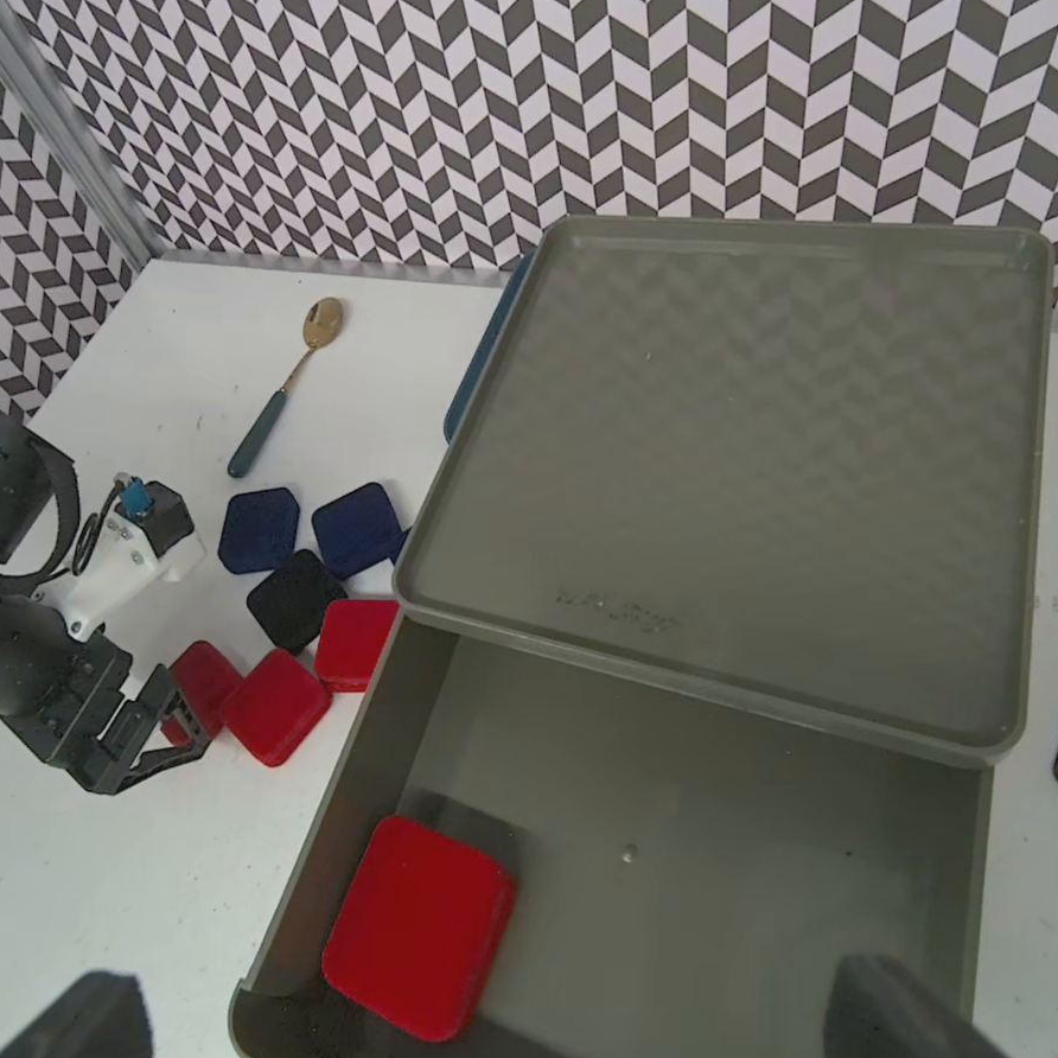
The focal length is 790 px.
What width must the gripper clear to close on the red box near <427, 902>, in metres?
0.054 meters
